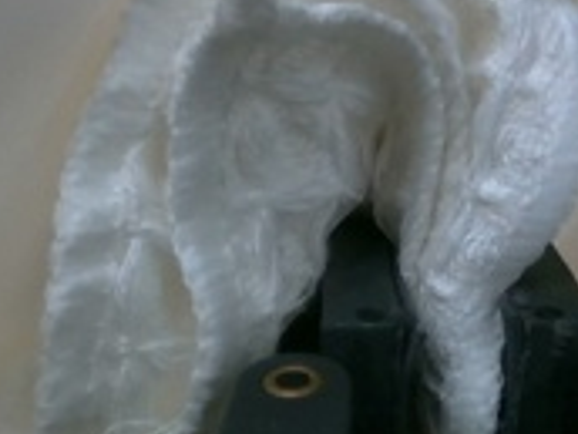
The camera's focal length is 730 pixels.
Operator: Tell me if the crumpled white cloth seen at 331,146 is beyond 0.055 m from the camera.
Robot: Yes
